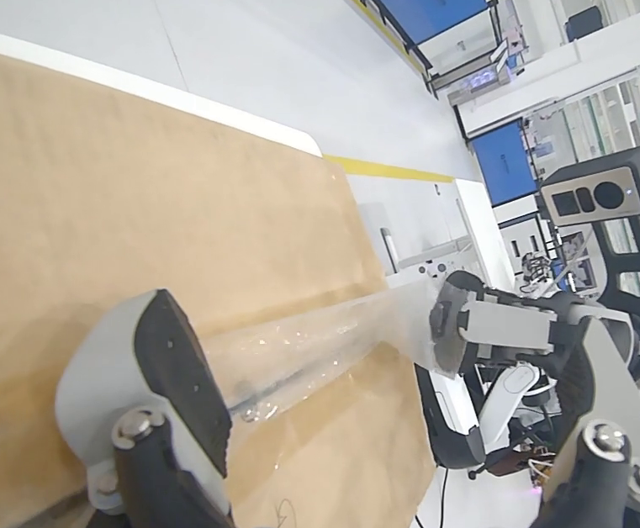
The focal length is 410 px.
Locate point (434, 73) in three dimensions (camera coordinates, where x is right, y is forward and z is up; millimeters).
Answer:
(1661, 5893, 2792)

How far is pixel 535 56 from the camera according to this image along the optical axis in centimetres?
675.0

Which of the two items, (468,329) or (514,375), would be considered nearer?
(468,329)

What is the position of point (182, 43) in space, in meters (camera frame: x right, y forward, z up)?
(-0.473, 1.507, 0.763)

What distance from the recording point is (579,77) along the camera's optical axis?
6076 mm

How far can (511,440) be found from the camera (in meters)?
2.536

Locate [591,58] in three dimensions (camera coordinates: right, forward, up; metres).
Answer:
(4.246, 5.938, 3.293)

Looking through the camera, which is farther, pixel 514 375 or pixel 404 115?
pixel 404 115

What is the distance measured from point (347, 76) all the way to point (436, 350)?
9.794 feet

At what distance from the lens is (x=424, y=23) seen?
4.498 m

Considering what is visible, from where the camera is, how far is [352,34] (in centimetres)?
327.8

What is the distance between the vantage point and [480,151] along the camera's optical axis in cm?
725.9

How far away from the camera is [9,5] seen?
99.5cm

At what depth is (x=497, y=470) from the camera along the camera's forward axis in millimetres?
2400

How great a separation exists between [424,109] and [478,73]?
2.118m

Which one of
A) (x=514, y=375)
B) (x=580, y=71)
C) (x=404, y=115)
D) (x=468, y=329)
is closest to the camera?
(x=468, y=329)

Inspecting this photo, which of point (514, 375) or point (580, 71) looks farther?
point (580, 71)

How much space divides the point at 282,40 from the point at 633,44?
6.426 metres

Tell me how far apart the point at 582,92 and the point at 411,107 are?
3907mm

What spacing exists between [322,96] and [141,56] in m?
1.314

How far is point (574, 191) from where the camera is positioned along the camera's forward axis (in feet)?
0.792

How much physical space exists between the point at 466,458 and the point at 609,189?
1874 millimetres

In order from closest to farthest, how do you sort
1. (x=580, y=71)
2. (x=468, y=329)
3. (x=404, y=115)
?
(x=468, y=329) < (x=404, y=115) < (x=580, y=71)
